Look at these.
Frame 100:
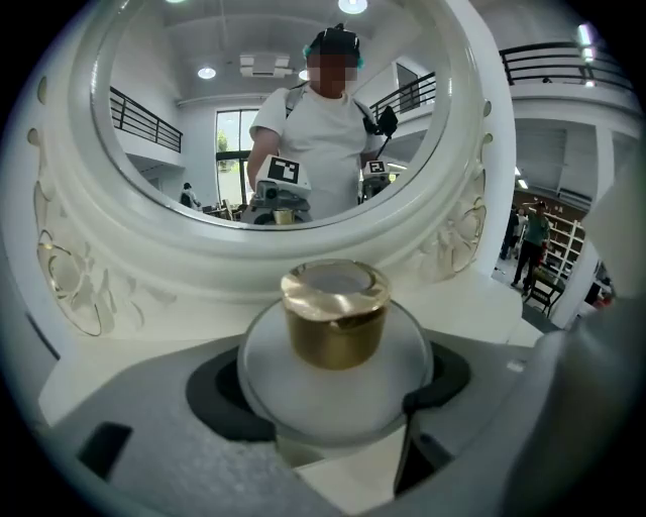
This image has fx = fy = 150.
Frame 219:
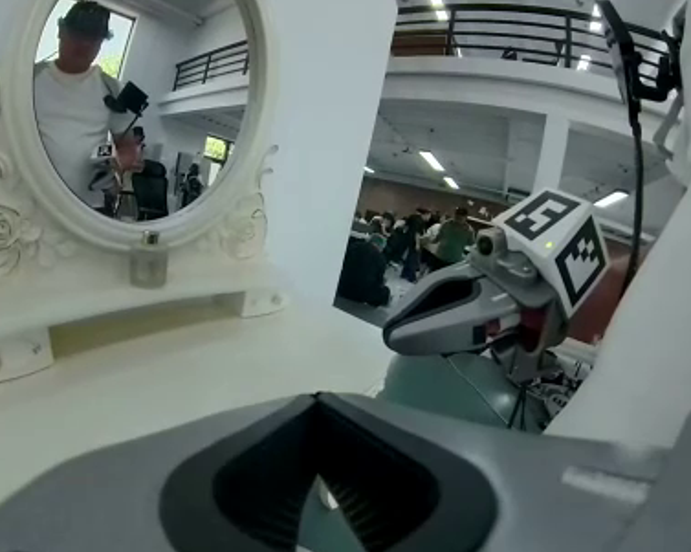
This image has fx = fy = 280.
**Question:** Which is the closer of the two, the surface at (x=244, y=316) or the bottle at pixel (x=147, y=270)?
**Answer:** the bottle at pixel (x=147, y=270)

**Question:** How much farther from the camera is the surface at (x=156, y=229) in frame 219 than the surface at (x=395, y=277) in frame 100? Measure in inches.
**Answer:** 11.7 inches

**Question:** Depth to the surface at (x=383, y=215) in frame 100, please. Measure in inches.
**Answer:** roughly 5.3 inches

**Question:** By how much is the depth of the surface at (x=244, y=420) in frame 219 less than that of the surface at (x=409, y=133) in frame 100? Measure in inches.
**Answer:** 95.7 inches

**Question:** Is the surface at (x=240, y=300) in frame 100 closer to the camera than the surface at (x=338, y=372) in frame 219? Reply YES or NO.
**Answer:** YES

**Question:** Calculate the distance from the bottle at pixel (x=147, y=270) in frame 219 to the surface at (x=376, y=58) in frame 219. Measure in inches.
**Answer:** roughly 48.0 inches

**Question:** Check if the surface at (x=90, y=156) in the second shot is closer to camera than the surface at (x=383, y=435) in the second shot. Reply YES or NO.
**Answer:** NO

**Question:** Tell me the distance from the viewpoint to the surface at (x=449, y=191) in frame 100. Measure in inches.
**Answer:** roughly 5.4 inches

